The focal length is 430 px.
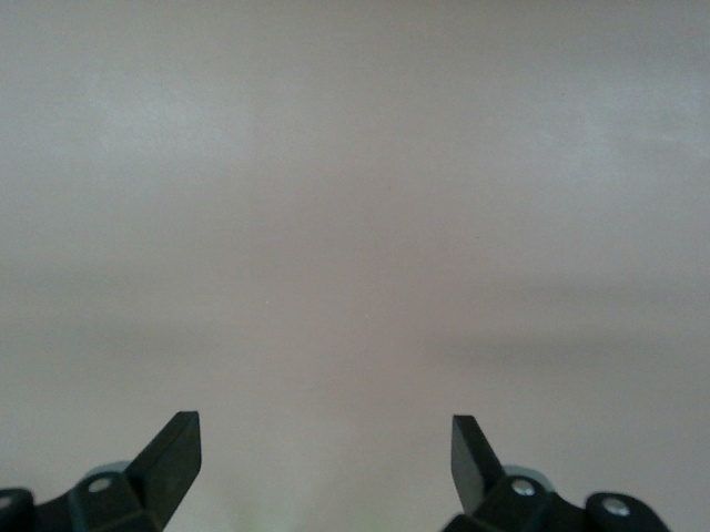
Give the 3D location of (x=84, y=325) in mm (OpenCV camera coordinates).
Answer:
(-376, 79, 587)

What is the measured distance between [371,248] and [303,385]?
21.4cm

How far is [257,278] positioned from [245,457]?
271 mm

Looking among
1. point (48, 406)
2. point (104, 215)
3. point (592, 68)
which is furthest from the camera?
point (48, 406)

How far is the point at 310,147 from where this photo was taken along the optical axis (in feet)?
1.746

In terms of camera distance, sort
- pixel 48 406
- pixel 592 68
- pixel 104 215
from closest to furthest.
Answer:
pixel 592 68, pixel 104 215, pixel 48 406

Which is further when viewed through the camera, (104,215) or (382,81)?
(104,215)

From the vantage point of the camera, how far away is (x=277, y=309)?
57.6 centimetres

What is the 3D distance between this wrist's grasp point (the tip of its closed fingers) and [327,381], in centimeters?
44.5

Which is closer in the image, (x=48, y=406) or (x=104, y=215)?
(x=104, y=215)

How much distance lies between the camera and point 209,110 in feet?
1.724

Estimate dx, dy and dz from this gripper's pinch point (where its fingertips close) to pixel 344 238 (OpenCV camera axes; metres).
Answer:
(-0.006, -0.097, 0.391)

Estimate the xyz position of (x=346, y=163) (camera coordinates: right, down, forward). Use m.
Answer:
(-0.014, -0.130, 0.536)

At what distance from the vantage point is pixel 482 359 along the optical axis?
0.585 m

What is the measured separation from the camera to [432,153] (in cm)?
53.1

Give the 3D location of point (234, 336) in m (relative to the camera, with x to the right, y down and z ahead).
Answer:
(-0.168, 0.094, 0.586)

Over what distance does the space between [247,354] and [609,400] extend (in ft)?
1.662

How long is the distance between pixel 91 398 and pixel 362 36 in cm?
61.2

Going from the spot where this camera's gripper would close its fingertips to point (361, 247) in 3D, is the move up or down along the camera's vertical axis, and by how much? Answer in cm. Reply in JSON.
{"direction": "up", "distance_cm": 8.6}

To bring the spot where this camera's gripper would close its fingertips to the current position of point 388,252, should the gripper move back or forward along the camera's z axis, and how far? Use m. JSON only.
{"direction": "forward", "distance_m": 0.393}

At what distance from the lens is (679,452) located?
606 mm

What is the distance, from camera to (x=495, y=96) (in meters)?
0.516

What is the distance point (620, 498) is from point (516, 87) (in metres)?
0.512

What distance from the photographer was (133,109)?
0.527 meters

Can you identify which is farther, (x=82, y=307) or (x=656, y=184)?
(x=82, y=307)

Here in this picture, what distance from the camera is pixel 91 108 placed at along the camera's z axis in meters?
0.527

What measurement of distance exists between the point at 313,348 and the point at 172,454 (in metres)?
0.462
